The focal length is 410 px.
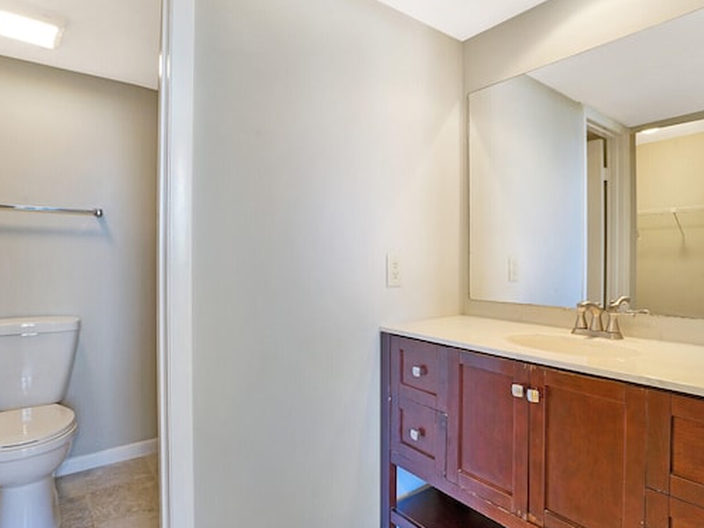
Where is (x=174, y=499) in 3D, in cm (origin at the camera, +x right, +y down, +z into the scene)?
(-53, 70, 123)

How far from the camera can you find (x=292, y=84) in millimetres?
1457

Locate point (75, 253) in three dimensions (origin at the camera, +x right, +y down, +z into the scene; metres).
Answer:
(-1.54, -0.06, 2.33)

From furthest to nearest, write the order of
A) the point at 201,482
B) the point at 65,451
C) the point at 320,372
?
the point at 65,451 > the point at 320,372 > the point at 201,482

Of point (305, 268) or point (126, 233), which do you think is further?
point (126, 233)

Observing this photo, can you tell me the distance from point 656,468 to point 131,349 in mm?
2584

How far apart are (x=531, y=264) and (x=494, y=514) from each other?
3.36 feet

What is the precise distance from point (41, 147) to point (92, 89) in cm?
43

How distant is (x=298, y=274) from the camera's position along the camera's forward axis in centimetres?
148

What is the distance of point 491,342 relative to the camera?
1344mm

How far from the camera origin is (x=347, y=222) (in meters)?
1.59

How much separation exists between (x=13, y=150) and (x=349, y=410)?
7.13ft

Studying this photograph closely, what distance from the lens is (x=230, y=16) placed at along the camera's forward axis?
4.33ft

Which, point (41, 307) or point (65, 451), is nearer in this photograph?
point (65, 451)

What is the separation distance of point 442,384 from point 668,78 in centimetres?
134

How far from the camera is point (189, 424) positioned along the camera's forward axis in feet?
4.11

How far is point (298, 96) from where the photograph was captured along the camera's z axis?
1471 millimetres

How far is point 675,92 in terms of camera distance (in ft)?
4.55

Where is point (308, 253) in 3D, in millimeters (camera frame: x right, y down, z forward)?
(-158, -38, 1497)

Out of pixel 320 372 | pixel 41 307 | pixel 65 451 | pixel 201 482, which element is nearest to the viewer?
pixel 201 482

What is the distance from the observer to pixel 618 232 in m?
1.54

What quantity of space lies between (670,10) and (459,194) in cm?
100
